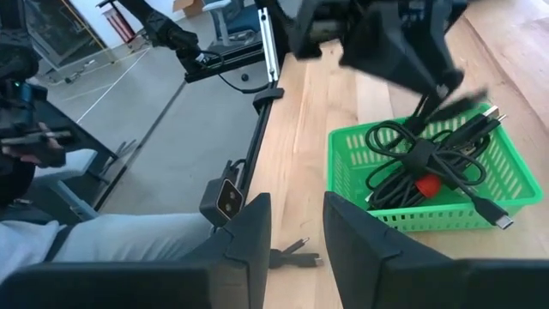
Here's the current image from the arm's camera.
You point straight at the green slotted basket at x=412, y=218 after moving 104 millimeters right and 72 millimeters down.
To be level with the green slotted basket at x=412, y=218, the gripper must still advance 99 millimeters.
